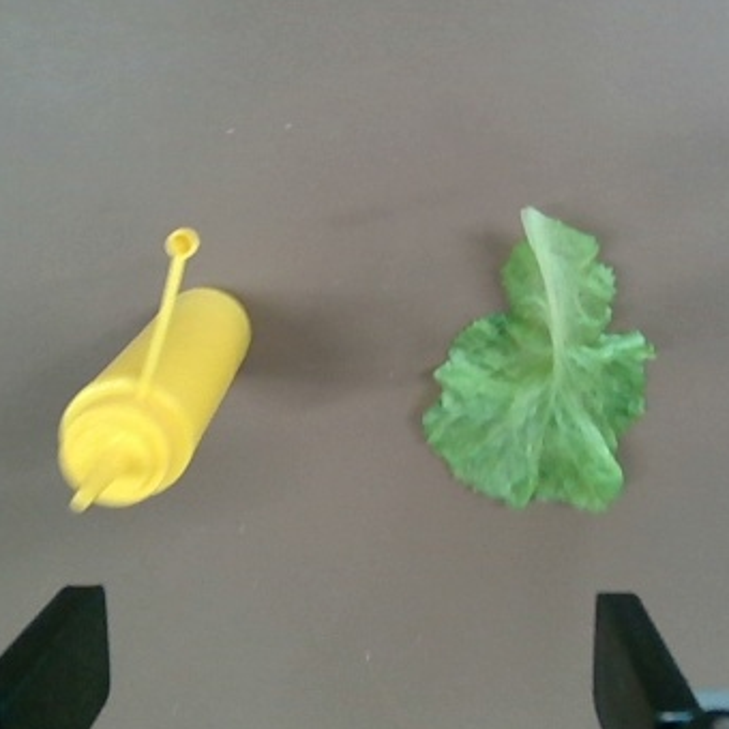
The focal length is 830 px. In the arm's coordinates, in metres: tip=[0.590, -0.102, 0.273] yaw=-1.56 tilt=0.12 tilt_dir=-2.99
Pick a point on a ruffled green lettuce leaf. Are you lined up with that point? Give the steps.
Ruffled green lettuce leaf: pixel (541, 378)
Going straight down, the gripper lands at: (376, 299)
Gap right in the image ≈ 0.084 m
Gap up in the image ≈ -0.039 m
Image right, in the arm's axes = (cos(yaw), sin(yaw)) = (cos(-1.56), sin(-1.56)) = (0.011, -1.000)
Image up, in the arm's axes = (-sin(yaw), cos(yaw)) = (1.000, 0.011)
Move = gap right × image right + gap up × image up = 0.084 × (0.011, -1.000) + (-0.039) × (1.000, 0.011) = (-0.038, -0.084) m
Target = tip + move = (0.590, -0.102) + (-0.038, -0.084) = (0.552, -0.186) m
Distance to move = √((-0.038)² + (-0.084)²) = 0.092 m
Lined up (within 0.02 m)? 0.092 ≥ 0.02, so no
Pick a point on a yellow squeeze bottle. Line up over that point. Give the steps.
Yellow squeeze bottle: pixel (153, 402)
Going straight down, the gripper lands at: (376, 299)
Gap right in the image ≈ -0.077 m
Gap up in the image ≈ -0.004 m
Image right, in the arm's axes = (cos(yaw), sin(yaw)) = (cos(-1.56), sin(-1.56)) = (0.011, -1.000)
Image up, in the arm's axes = (-sin(yaw), cos(yaw)) = (1.000, 0.011)
Move = gap right × image right + gap up × image up = -0.077 × (0.011, -1.000) + (-0.004) × (1.000, 0.011) = (-0.005, 0.077) m
Target = tip + move = (0.590, -0.102) + (-0.005, 0.077) = (0.585, -0.025) m
Distance to move = √((-0.005)² + 0.077²) = 0.077 m
Already lined up (within 0.02 m)? 0.077 ≥ 0.02, so no
